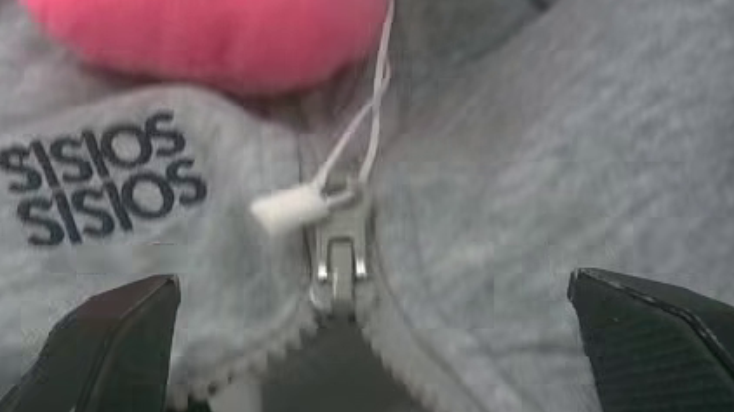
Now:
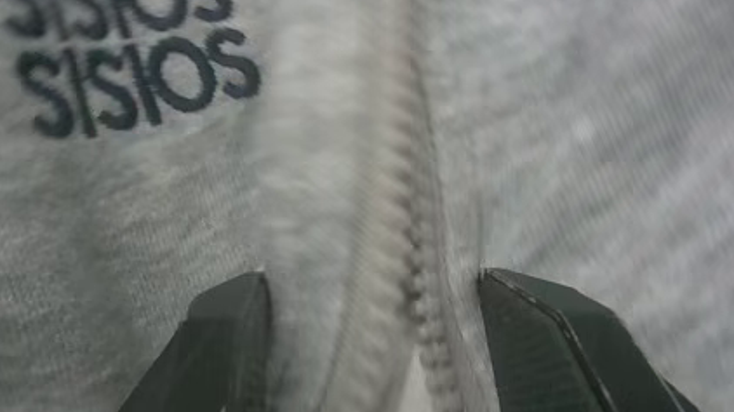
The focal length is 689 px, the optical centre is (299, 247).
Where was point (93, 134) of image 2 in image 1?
moved
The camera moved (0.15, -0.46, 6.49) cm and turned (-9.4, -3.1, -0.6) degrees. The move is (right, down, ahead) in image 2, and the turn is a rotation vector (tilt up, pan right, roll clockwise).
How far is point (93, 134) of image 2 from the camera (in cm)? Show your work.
Match in image 1: it moved, so can't triangulate
Depth by eye ≈ 10.2 cm
